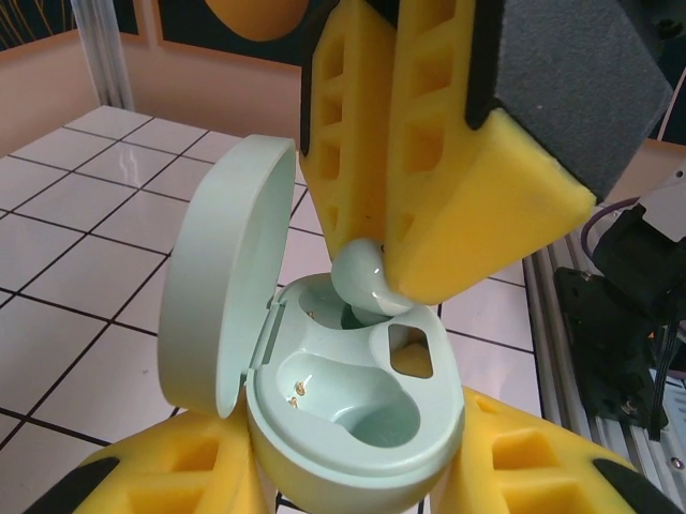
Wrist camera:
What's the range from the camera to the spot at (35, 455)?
29.8 centimetres
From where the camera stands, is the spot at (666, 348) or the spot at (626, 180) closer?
The spot at (666, 348)
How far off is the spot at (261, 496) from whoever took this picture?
7.0 centimetres
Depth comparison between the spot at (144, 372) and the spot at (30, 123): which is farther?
The spot at (30, 123)
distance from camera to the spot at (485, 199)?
7.1 centimetres
